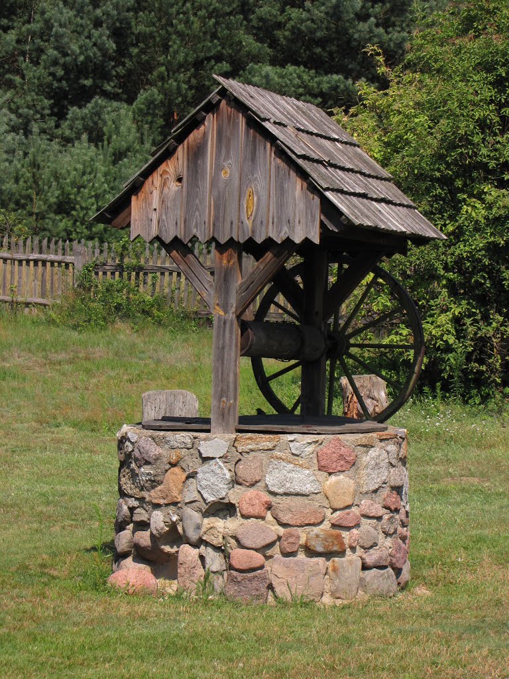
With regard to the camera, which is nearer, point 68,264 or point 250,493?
point 250,493

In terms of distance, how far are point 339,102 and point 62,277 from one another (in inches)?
695

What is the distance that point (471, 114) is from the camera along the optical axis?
24.9 metres

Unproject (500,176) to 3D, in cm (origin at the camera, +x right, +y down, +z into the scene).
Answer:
(343, -227, 2523)

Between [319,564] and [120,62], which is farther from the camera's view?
[120,62]

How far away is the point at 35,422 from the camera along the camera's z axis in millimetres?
23722

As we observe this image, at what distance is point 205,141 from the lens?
11.9 meters

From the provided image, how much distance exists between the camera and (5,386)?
26.1 metres

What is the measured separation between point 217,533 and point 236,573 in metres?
0.31

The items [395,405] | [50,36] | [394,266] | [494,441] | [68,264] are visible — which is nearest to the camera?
[395,405]

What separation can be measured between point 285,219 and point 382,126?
20476 millimetres

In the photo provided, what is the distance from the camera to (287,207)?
1119cm

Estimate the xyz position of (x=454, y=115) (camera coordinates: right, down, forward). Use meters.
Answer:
(2.75, -3.08, 24.91)

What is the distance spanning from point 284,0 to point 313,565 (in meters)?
43.0

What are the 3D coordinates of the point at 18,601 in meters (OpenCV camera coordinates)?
(-1.44, 1.59, 11.04)

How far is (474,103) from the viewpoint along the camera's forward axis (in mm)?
25004

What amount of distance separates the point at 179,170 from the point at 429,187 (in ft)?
44.6

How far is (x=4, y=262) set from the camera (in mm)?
35048

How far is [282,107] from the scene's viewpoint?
41.8 feet

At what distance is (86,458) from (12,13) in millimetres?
34051

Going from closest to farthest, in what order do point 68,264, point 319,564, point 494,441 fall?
point 319,564, point 494,441, point 68,264

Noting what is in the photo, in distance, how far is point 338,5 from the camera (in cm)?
4922

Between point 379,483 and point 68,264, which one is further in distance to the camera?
point 68,264
